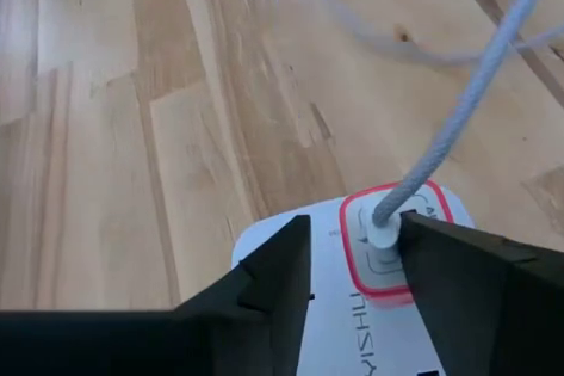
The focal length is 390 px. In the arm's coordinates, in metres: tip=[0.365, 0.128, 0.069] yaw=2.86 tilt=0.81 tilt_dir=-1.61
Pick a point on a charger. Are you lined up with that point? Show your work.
Charger: at (355, 259)
Spot straight below the gripper: (361, 241)
Gap right in the image ≈ -0.003 m
Gap up in the image ≈ -0.005 m
Image right, in the arm's axes = (cos(yaw), sin(yaw)) = (cos(2.86), sin(2.86)) = (-0.961, 0.278)
Image up, in the arm's axes = (-sin(yaw), cos(yaw)) = (-0.278, -0.961)
Move = gap right × image right + gap up × image up = -0.003 × (-0.961, 0.278) + (-0.005) × (-0.278, -0.961) = (0.004, 0.004) m
Goal = tip + move = (0.365, 0.128) + (0.004, 0.004) = (0.369, 0.132) m
Distance to move = √(0.004² + 0.004²) = 0.006 m
Lined up (within 0.02 m)? 0.006 < 0.02, so yes
